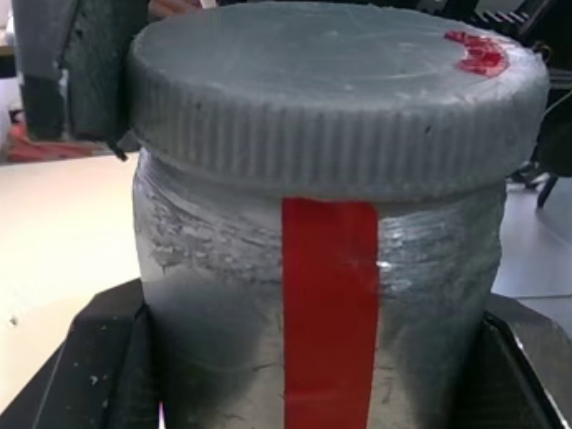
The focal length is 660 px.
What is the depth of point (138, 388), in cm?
7.6
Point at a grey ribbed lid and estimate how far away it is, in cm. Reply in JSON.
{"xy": [335, 101], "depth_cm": 6.0}
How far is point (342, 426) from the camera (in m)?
0.074
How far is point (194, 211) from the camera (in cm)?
6.8
